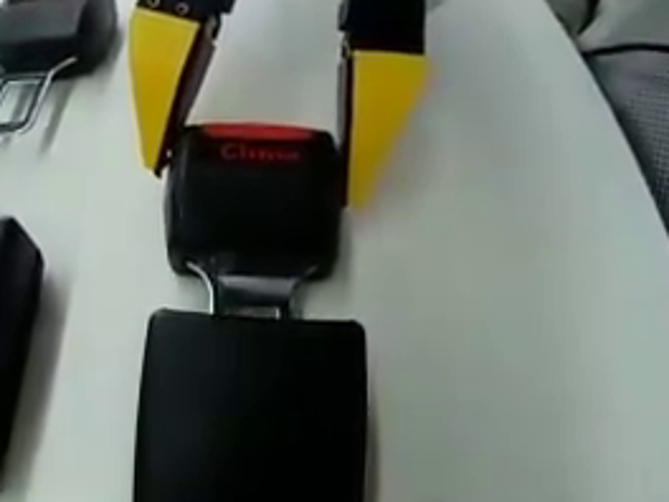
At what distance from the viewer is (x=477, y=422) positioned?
0.15 metres

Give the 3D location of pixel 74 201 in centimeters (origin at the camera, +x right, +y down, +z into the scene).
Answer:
(-8.3, -1.7, 15.9)

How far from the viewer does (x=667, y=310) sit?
18.7 centimetres

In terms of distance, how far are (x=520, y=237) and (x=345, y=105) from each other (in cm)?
8.1

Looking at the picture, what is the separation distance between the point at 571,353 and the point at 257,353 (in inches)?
4.41

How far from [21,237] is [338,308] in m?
0.09

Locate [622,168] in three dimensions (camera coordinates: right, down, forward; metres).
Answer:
(0.136, -0.039, 0.224)

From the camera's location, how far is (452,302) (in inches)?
6.58

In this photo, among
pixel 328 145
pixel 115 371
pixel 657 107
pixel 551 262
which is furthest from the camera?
pixel 657 107

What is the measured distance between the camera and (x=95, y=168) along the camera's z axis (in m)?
0.17

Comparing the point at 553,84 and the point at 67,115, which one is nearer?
the point at 67,115

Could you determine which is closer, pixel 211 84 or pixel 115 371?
pixel 115 371

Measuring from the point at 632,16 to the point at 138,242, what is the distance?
0.28 m

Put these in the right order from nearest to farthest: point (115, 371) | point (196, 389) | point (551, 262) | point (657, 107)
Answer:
1. point (196, 389)
2. point (115, 371)
3. point (551, 262)
4. point (657, 107)

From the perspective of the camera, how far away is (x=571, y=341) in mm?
170

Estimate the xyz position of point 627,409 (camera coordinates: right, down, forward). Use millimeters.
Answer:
(103, 51, 160)

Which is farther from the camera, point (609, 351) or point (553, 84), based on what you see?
point (553, 84)

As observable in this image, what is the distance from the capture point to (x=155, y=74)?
0.482 feet

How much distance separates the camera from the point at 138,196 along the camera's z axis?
16.5cm

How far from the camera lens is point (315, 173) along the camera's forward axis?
0.496 ft

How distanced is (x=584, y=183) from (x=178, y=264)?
168 millimetres

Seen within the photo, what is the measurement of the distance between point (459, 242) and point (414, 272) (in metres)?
0.02

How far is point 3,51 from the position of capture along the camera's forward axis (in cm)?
17.3
